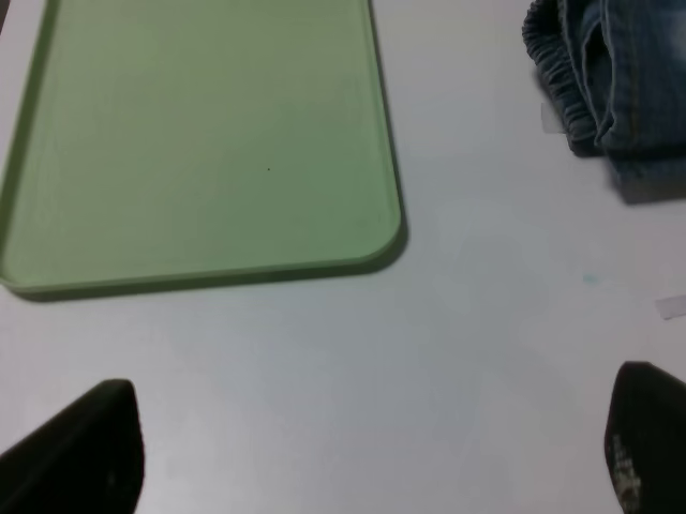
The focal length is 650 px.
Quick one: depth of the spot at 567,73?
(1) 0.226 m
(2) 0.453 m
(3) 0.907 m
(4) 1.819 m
2
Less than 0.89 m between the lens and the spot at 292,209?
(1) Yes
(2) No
1
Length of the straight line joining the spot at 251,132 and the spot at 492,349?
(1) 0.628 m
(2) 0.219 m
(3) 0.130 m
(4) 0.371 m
2
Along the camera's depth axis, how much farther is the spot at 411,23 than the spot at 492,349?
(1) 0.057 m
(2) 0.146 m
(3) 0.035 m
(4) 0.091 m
2
